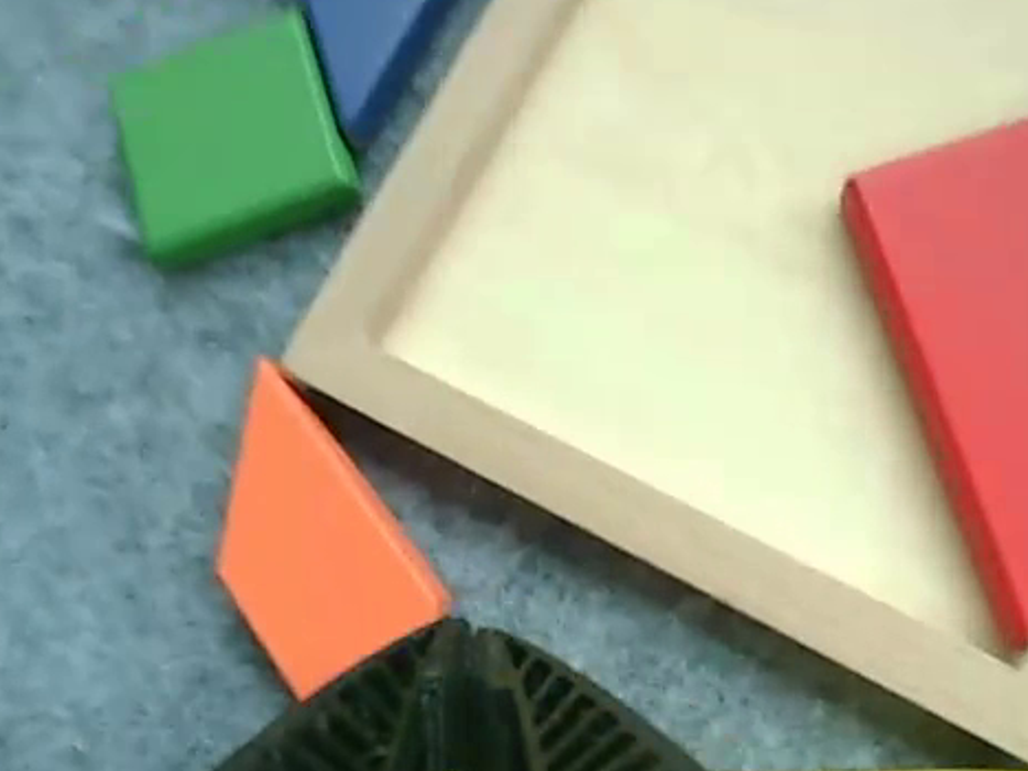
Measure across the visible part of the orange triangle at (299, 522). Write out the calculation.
Actual span ≈ 2.6 cm
Edge pixels: (219, 575), (366, 479)
Span in the image = √((366 − 219)² + (575 − 479)²) = 176 px
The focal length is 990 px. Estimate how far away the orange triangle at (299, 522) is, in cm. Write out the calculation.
Distance = focal length × actual span / span in the image = 990 × 2.6 / 176 = 14.6 cm
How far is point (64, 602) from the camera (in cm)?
15.9
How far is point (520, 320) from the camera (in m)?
0.15
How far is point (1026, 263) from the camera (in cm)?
13.2
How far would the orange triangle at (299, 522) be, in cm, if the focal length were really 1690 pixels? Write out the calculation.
Distance = focal length × actual span / span in the image = 1690 × 2.6 / 176 = 25.0 cm
